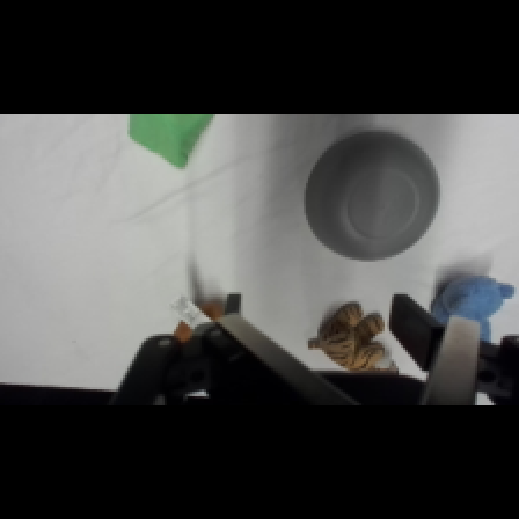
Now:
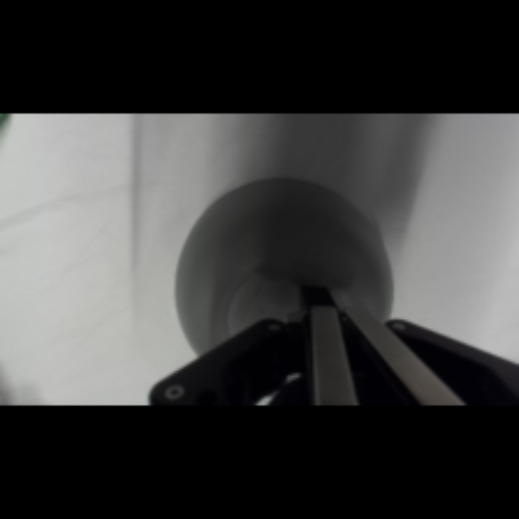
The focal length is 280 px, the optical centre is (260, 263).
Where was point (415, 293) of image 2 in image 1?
[448, 196]
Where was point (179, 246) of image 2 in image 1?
[304, 181]
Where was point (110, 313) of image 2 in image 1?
[262, 226]
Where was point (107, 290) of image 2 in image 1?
[262, 212]
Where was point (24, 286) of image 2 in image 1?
[215, 213]
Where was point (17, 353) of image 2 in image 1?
[208, 256]
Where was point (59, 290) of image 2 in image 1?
[234, 214]
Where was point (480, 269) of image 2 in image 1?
[489, 177]
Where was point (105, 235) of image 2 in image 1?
[262, 178]
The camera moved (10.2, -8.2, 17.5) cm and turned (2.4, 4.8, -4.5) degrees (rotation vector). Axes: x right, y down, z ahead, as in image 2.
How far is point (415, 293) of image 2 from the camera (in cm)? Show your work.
In image 1: (448, 196)
Lens distortion: small
With the camera's turn undone = (448, 196) rotated by (-2.4, -4.8, 4.5) degrees = (418, 224)
Disparity in y = 224 − 293 = -69 px
Pixels from centre = 224 − 263 = -39 px
Depth = (focal length × move down − pixels from centre × move ahead) ÷ disparity = (280 × (-8.2) − (-39) × 17.5) ÷ (-69) = (-2296 − (-682.5)) ÷ (-69) = -1613.5 ÷ (-69) = 23.4 cm
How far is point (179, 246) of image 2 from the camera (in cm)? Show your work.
In image 1: (304, 181)
Lens distortion: small
With the camera's turn undone = (304, 181) rotated by (-2.4, -4.8, 4.5) degrees = (286, 197)
Disparity in x = 286 − 179 = 107 px
Pixels from centre = 286 − 260 = 26 px
Depth = (focal length × move right − pixels from centre × move ahead) ÷ disparity = (280 × 10.2 − 26 × 17.5) ÷ 107 = (2856 − 455) ÷ 107 = 2401 ÷ 107 = 22.4 cm
